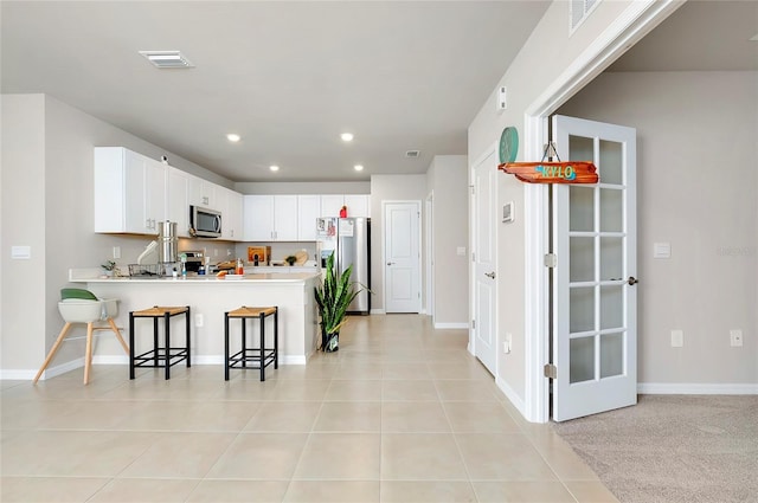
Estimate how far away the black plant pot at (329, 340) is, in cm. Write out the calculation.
Opposite edges: (324, 329), (324, 351)
Real size ≈ 24.6 cm
Apparent size = 351 − 329 = 22 px
Focal length ≈ 380 px
Distance = focal length × real size / apparent size = 380 × 24.6 / 22 = 424.9 cm
